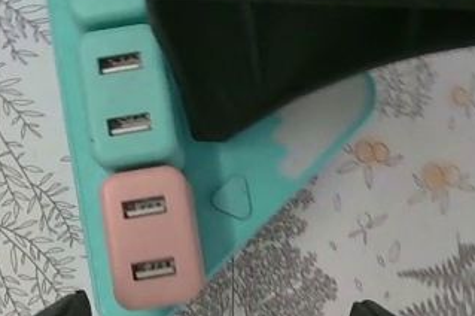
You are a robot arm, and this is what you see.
depth to the teal plastic socket strip:
21.0 cm
the plug located at (157, 269) camera depth:
16.8 cm
the plug located at (157, 269) - width:
2.6 cm
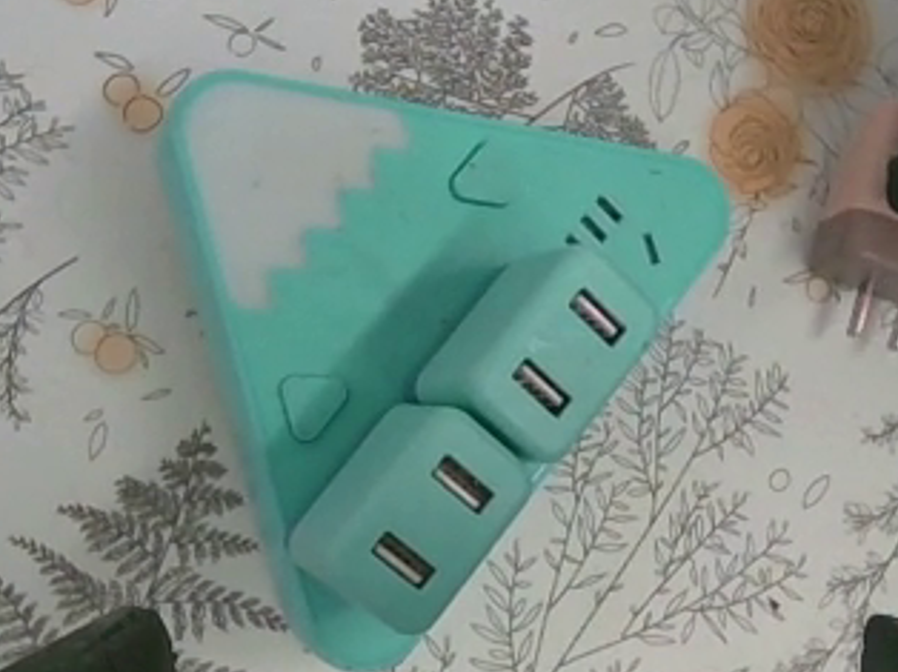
depth to the plug located at (547, 347):
21.4 cm
the teal socket located at (413, 513) camera depth:
20.7 cm
the teal socket located at (413, 513) - width:
4.0 cm
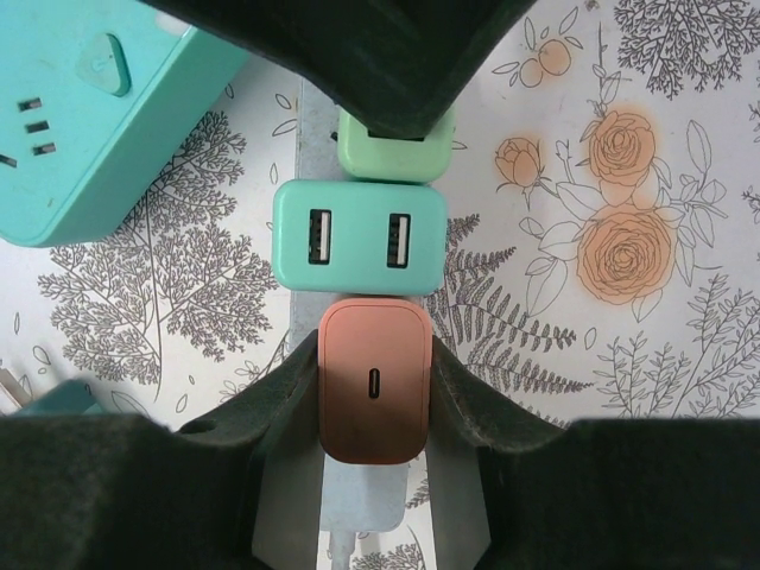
depth to the teal plug located at (365, 238):
10.6 cm
the teal plug located at (365, 238) - width:
2.5 cm
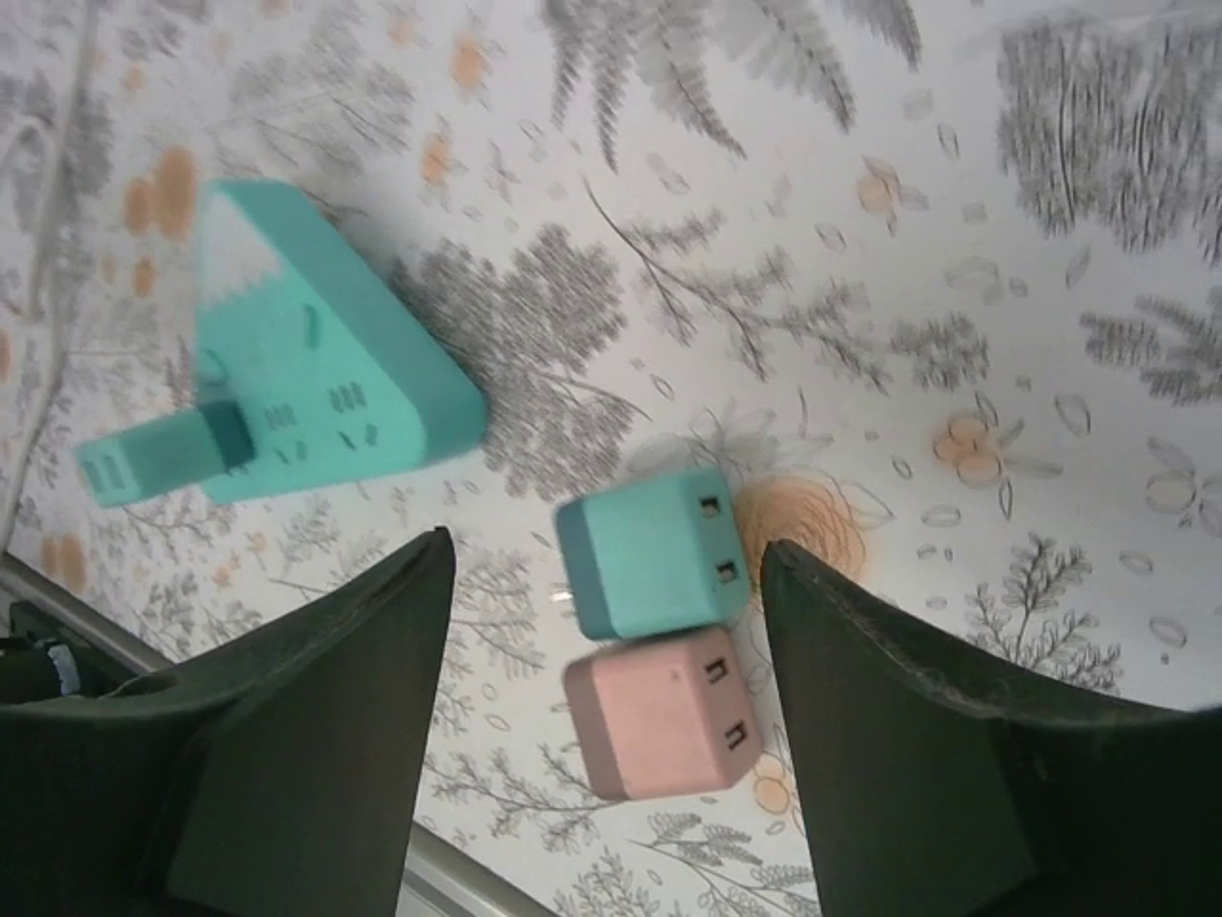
depth to the teal plug located at (652, 549):
19.8 cm
